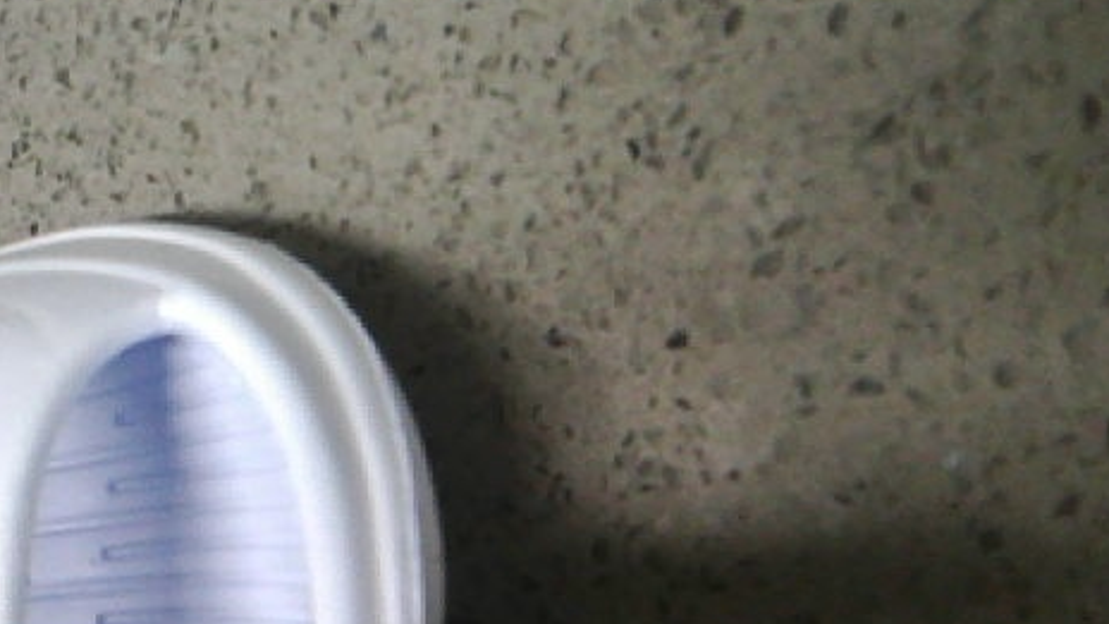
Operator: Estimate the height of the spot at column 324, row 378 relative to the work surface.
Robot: The spot at column 324, row 378 is 2.9 centimeters above the work surface.
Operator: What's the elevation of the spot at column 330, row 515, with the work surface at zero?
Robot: The spot at column 330, row 515 is 3.6 centimeters above the work surface.
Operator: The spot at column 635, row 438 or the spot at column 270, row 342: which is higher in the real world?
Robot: The one that's higher is the spot at column 270, row 342.
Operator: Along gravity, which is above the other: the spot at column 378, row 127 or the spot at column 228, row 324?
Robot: The one that's higher is the spot at column 228, row 324.
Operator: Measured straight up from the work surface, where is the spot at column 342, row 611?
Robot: Relative to the work surface, the height of the spot at column 342, row 611 is 3.9 centimeters.
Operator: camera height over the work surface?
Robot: The lens's height over the work surface is 12.6 centimeters.
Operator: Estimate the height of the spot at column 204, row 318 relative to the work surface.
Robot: Measured up from the work surface, the spot at column 204, row 318 is at 2.7 centimeters.
